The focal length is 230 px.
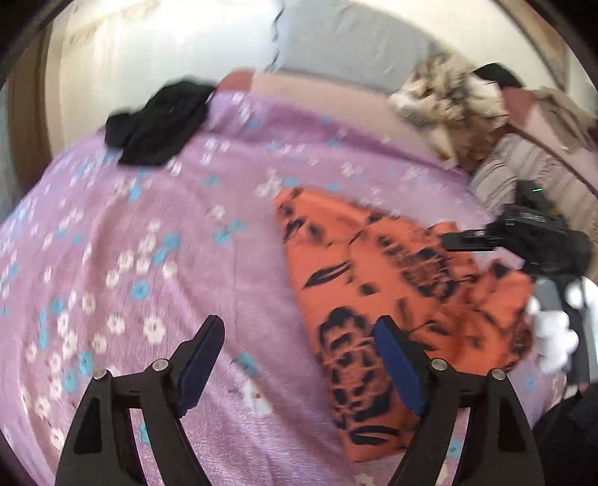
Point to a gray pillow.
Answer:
(348, 41)

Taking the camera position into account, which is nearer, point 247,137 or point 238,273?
point 238,273

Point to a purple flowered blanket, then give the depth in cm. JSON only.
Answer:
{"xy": [149, 243], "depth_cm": 22.2}

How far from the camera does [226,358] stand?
6.01 inches

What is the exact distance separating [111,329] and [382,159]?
63.7 centimetres

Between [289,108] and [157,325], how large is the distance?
20.39 inches

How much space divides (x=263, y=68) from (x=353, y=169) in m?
0.485

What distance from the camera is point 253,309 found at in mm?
193

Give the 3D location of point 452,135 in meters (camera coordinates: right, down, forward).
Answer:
(0.527, -0.412, 0.564)

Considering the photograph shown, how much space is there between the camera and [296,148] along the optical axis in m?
0.485

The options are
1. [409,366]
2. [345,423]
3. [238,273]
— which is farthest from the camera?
[238,273]

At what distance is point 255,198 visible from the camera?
0.326 metres

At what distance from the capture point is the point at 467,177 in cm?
62.9

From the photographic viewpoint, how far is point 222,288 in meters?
0.203

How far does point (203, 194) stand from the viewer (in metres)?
0.311

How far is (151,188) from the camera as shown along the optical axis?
0.992 ft

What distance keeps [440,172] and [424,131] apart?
0.456 ft

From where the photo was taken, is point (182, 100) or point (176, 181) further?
point (182, 100)

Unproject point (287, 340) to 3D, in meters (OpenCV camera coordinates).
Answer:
(-0.008, 0.068, 0.177)
